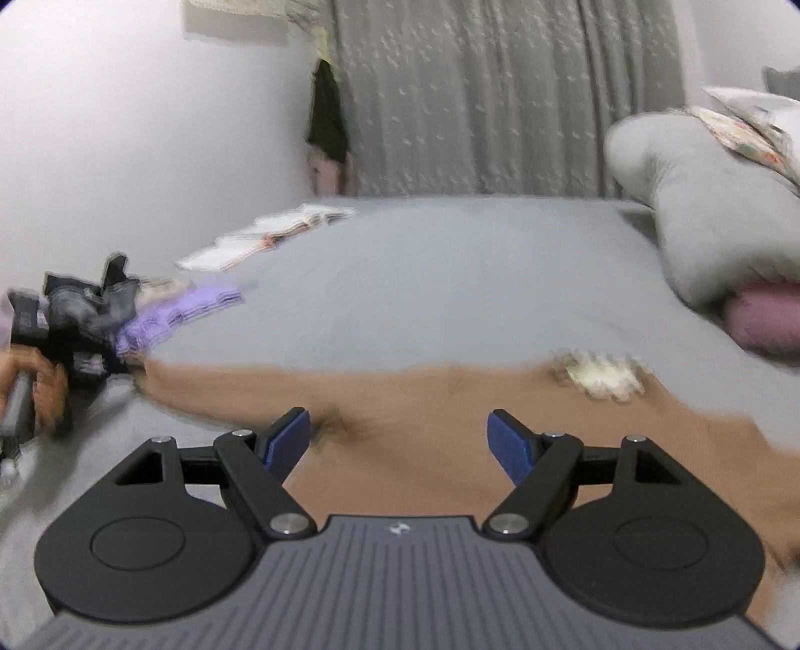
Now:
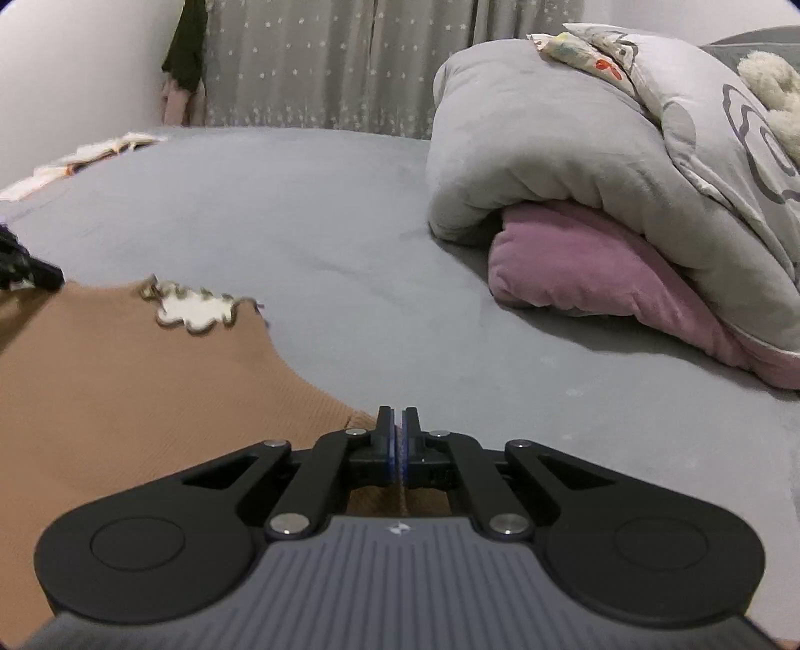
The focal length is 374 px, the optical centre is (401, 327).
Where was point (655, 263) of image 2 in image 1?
out of view
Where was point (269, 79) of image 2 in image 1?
[415, 145]
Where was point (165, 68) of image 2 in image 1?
[311, 141]
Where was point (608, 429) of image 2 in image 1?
out of view
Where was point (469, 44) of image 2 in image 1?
[594, 93]
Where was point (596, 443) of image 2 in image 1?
out of view
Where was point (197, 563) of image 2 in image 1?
on the gripper
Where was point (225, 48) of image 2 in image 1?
[364, 118]
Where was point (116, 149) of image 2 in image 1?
[308, 222]
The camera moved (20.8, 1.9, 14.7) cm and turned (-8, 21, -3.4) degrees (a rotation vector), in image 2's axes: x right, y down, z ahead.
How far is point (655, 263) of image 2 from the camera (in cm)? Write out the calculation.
Match in image 1: out of view, so can't triangulate
Depth ≈ 23.6 cm
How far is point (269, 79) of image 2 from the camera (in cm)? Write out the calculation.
Match in image 1: (415, 145)
Lens distortion: too large to triangulate
Depth ≈ 185.5 cm
